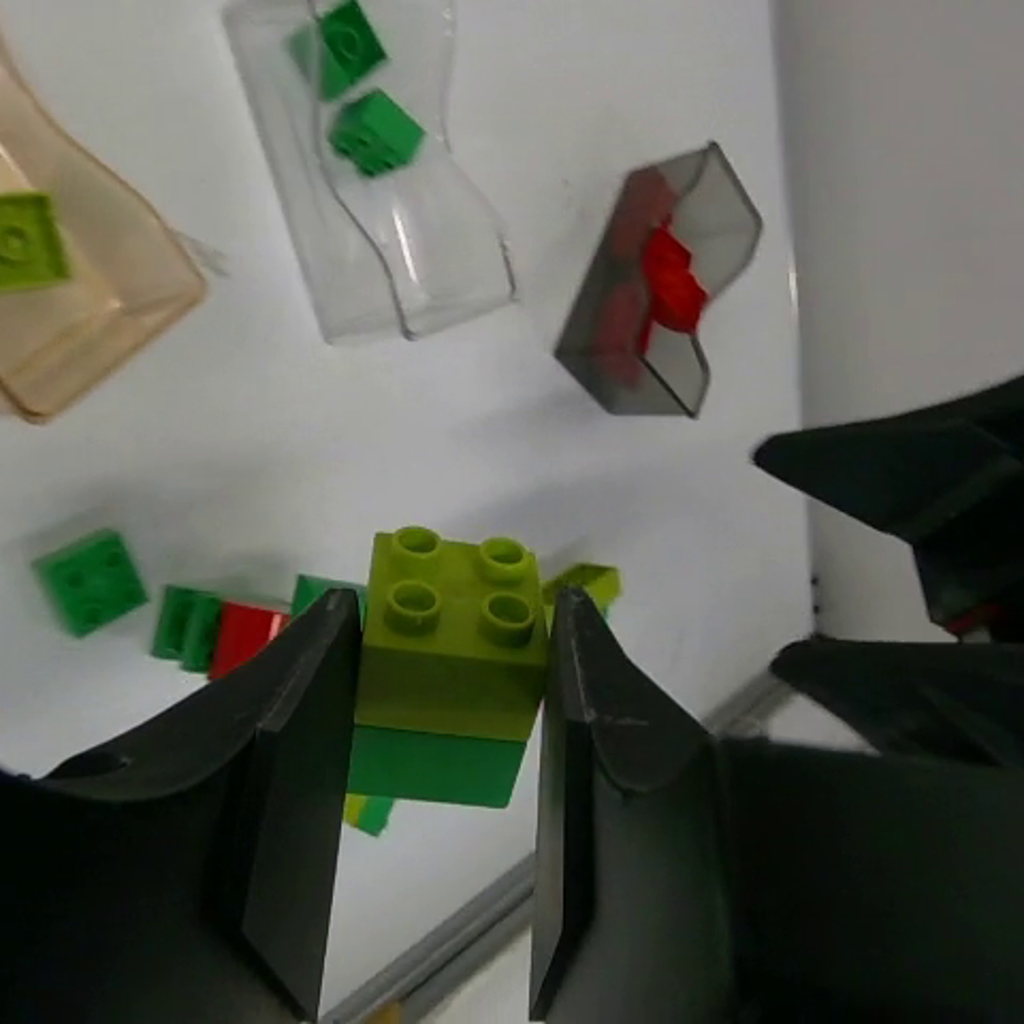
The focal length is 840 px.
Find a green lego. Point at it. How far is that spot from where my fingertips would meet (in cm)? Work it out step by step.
Where the fingertips would meet: pixel (426, 613), depth ≈ 14.9 cm
Green lego: pixel (88, 577), depth ≈ 32.0 cm
Forward = object depth − fingertip depth = 32.0 − 14.9 = 17.1 cm
Right of the fingertips ≈ -13.7 cm
Down from the fingertips ≈ 0.5 cm
Total distance = √(forward² + right² + down²) = √(17.1² + (-13.7)² + 0.5²) = 21.9 cm
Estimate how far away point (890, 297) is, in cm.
74.0
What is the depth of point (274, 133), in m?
0.383
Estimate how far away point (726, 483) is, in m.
0.678
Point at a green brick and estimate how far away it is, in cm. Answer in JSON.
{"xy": [453, 645], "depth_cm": 11.5}
